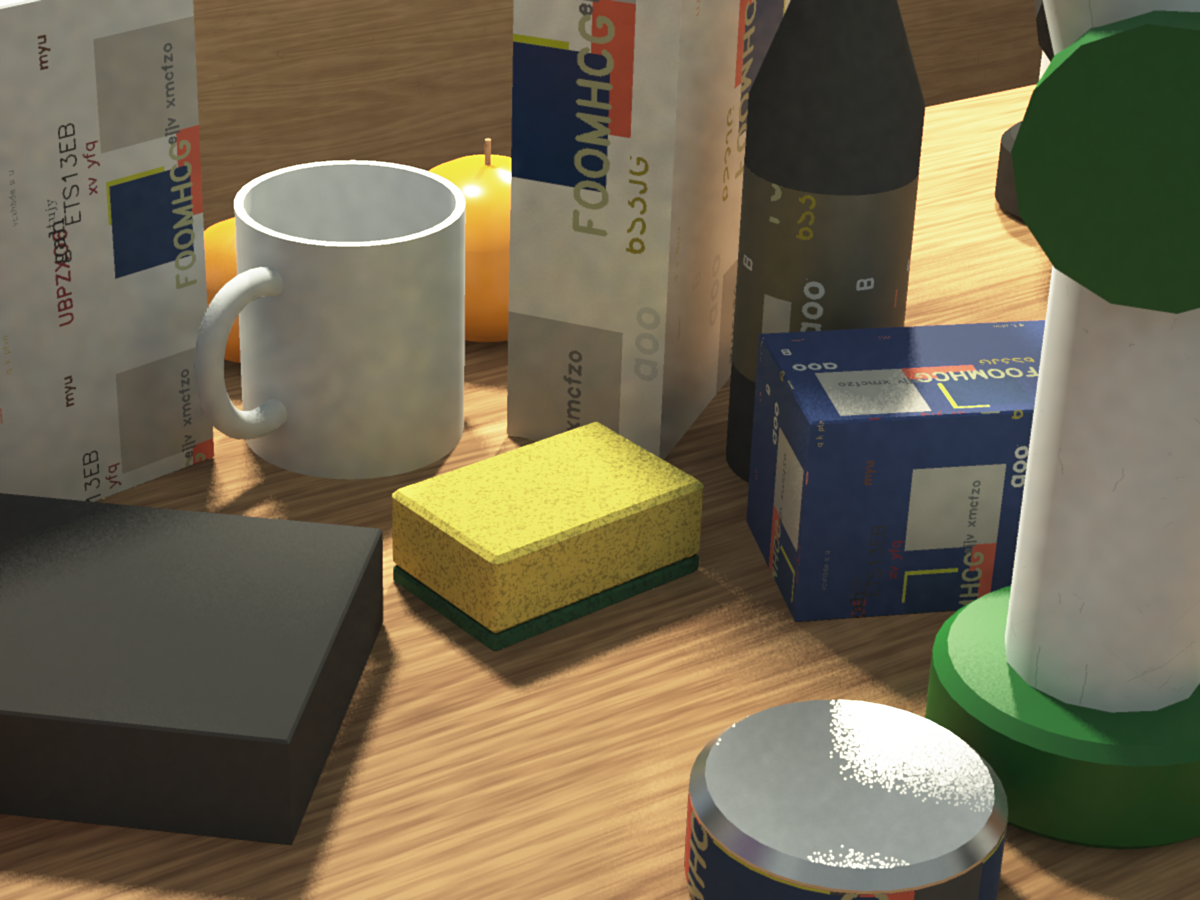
[request] Is the sponge at (545, 534) nearer than 1m to the camera or not?
a) No
b) Yes
[reply] b)
[request] Is point (784, 605) in front of the can at (842, 809), as seen from the camera?
a) Yes
b) No
[reply] b)
[request] Report the depth value at the mug at (343, 320).
a) 0.23m
b) 0.83m
c) 0.44m
[reply] b)
[request] Camera-to-point (34, 673) range?
a) 1.29m
b) 4.75m
c) 2.48m
d) 0.68m
[reply] d)
[request] Of the two, point (1184, 755) and point (1035, 315), which one is farther back?
a) point (1184, 755)
b) point (1035, 315)
[reply] b)
